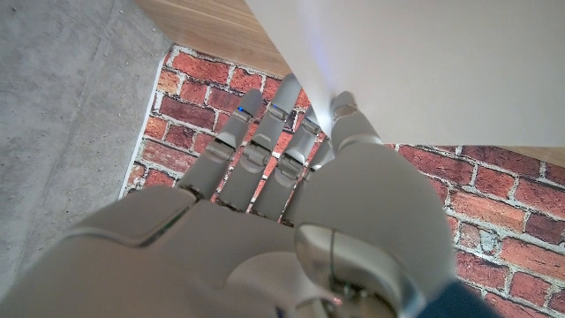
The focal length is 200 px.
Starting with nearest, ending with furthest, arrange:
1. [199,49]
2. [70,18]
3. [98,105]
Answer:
1. [70,18]
2. [98,105]
3. [199,49]

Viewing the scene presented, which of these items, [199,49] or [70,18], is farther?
[199,49]

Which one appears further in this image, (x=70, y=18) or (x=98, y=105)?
(x=98, y=105)

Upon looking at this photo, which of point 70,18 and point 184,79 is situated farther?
point 184,79

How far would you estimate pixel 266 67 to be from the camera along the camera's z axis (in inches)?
21.42

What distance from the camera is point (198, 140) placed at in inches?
23.38

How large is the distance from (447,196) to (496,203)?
113 mm

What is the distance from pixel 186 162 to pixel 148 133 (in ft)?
0.496

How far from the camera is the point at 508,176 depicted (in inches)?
19.65

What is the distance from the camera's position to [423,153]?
53.0 centimetres

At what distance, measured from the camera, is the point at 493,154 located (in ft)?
1.669

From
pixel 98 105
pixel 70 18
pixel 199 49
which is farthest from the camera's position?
pixel 199 49

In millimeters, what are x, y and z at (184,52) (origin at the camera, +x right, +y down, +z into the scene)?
(-312, -324, 611)

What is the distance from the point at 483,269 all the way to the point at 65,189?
40.43 inches

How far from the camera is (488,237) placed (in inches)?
19.39

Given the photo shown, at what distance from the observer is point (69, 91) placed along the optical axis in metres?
0.410

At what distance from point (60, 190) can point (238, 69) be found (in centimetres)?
51.3

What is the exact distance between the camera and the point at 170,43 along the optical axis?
606mm

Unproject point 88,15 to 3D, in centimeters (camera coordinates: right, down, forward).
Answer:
(-40.0, -28.2, 40.1)

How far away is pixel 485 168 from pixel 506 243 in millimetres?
176

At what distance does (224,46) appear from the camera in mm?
514

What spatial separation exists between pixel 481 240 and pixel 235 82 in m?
0.764

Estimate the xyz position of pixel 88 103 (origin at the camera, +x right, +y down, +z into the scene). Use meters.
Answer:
(-0.450, -0.131, 0.451)
